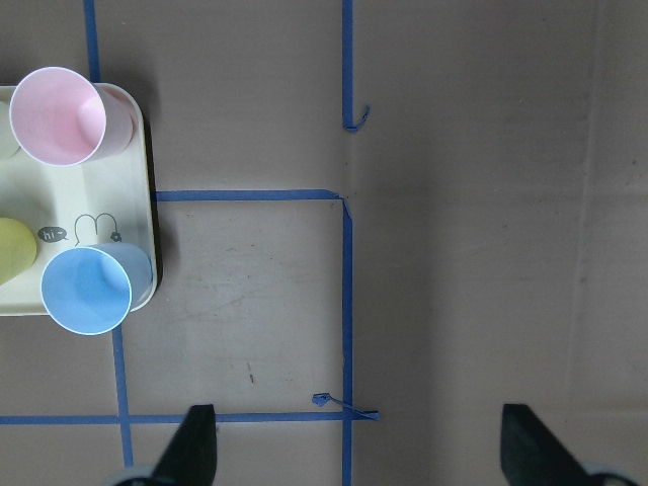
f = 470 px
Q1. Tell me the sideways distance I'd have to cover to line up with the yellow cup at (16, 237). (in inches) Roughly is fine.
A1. Left by 12 inches.

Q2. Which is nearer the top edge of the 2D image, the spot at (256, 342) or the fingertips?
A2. The spot at (256, 342).

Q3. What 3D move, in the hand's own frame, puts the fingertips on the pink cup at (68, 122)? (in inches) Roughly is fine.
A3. Left by 10 inches, up by 6 inches, forward by 12 inches.

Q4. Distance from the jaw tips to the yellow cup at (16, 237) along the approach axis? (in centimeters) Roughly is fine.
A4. 28 centimeters.

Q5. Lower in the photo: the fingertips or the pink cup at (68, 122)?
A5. The fingertips.

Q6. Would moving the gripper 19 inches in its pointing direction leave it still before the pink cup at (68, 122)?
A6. Nope.

